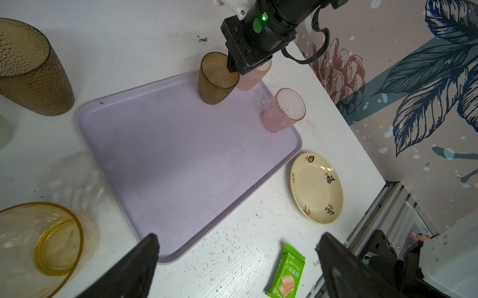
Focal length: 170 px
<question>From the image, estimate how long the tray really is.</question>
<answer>The longest measurement of the tray is around 387 mm.</answer>
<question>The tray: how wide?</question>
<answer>For the tray, the width is 273 mm.</answer>
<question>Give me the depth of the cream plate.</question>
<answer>The estimated depth of the cream plate from the camera is 399 mm.</answer>
